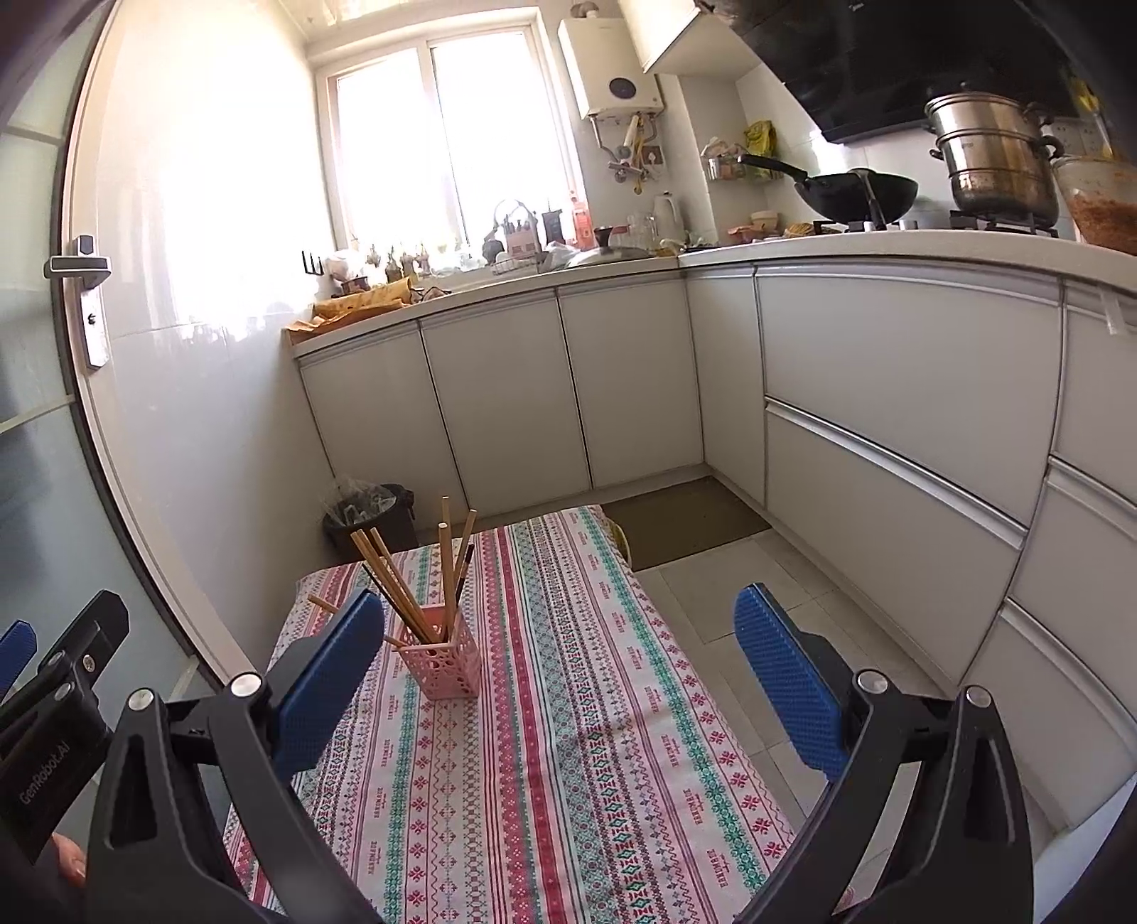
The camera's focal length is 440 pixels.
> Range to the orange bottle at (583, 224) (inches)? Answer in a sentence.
The camera is separated from the orange bottle at (583, 224) by 63.5 inches.
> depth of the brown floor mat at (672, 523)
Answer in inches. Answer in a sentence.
The brown floor mat at (672, 523) lies at roughly 51.5 inches from the camera.
